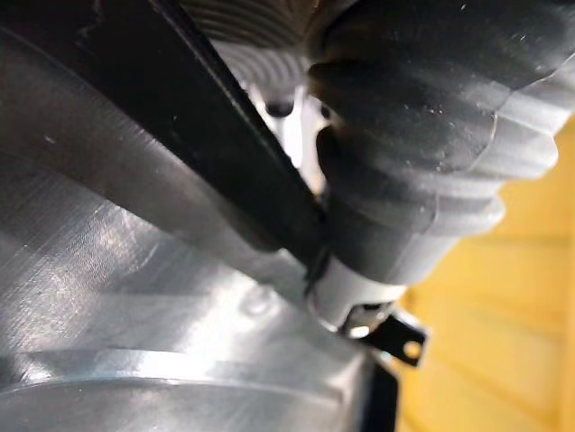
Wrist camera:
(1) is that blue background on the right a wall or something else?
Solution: It's yellow, not blue; can't tell what it is.
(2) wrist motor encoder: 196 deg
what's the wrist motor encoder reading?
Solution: 196 deg
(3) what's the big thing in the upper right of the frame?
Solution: It's a black, ribbed, bellows-like sleeve.
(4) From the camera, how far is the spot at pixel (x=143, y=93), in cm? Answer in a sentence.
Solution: It's roughly 7.9 cm from the lens.
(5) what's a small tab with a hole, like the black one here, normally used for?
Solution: Fastening or mounting something
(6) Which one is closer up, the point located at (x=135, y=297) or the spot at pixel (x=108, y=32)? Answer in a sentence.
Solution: The spot at pixel (x=108, y=32) is closer.
